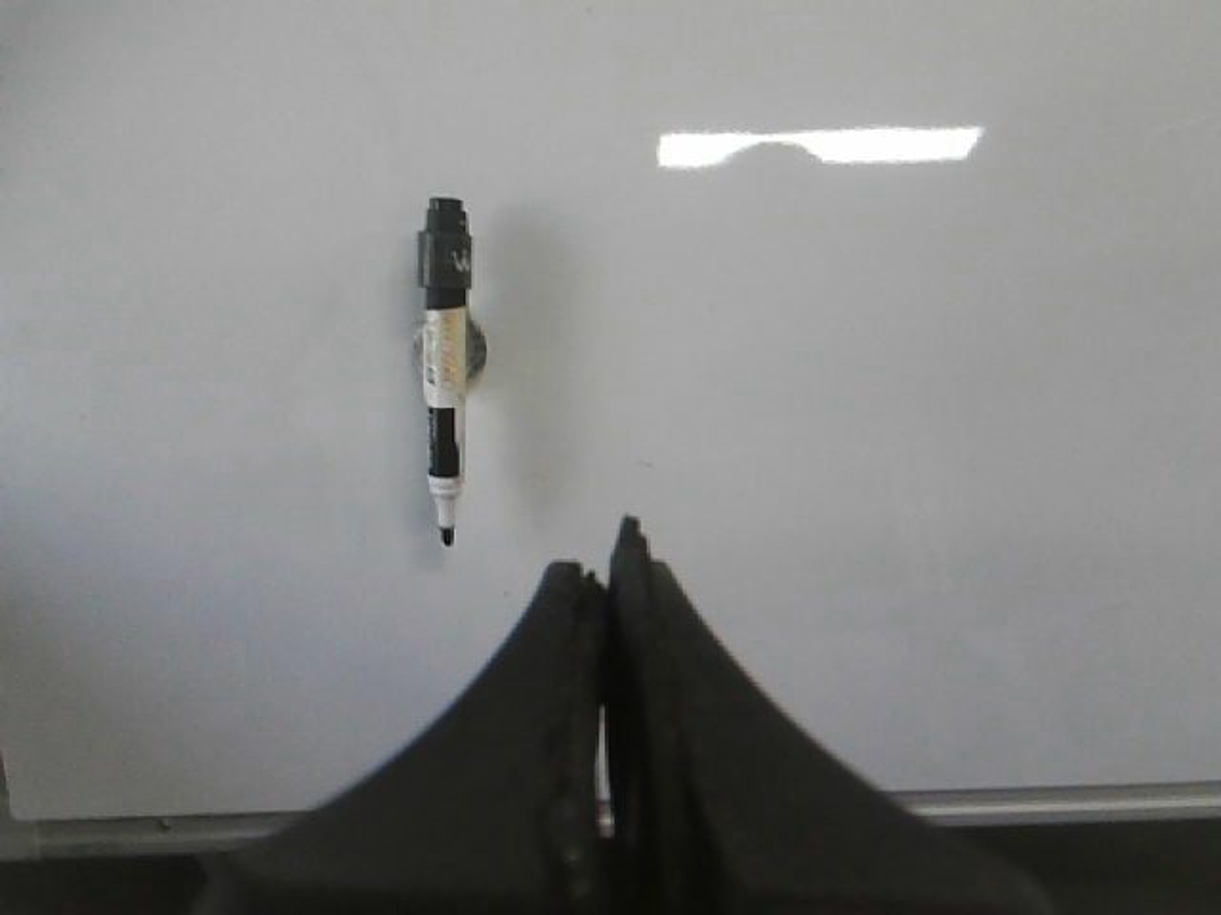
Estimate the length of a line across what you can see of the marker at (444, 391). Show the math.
Real size ≈ 13.7 cm
Endpoints: (444, 199), (444, 542)
Size in the image = 542 - 199 = 343 px
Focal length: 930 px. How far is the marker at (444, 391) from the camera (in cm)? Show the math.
Distance from the camera = focal length · real size / size in the image = 930 · 13.7 / 343 = 37.1 cm
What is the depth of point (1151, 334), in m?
0.392
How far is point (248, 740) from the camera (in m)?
0.424
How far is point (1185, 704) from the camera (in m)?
0.419
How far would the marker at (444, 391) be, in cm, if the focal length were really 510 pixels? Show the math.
Distance from the camera = focal length · real size / size in the image = 510 · 13.7 / 343 = 20.4 cm
